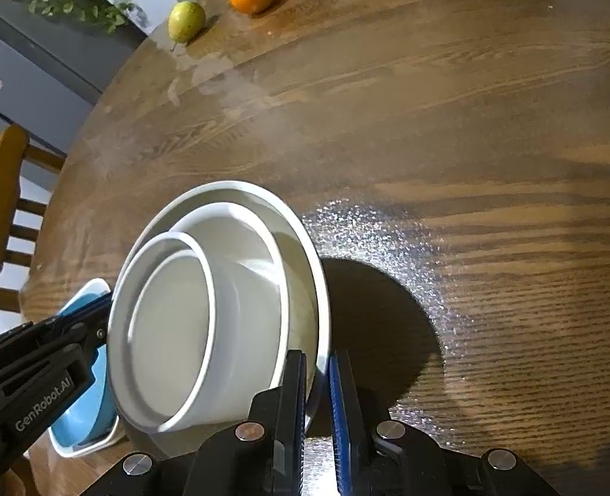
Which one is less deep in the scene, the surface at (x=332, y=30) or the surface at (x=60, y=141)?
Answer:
The surface at (x=332, y=30)
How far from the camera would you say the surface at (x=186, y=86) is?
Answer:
Approximately 39.5 cm
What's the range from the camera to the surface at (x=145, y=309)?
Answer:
Approximately 16.9 cm
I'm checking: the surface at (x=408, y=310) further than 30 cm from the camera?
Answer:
No
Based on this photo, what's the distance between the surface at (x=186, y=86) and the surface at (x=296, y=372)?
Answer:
Approximately 40.0 cm
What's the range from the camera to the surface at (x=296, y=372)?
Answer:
Approximately 10.4 cm
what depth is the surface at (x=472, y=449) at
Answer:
Approximately 13.5 cm
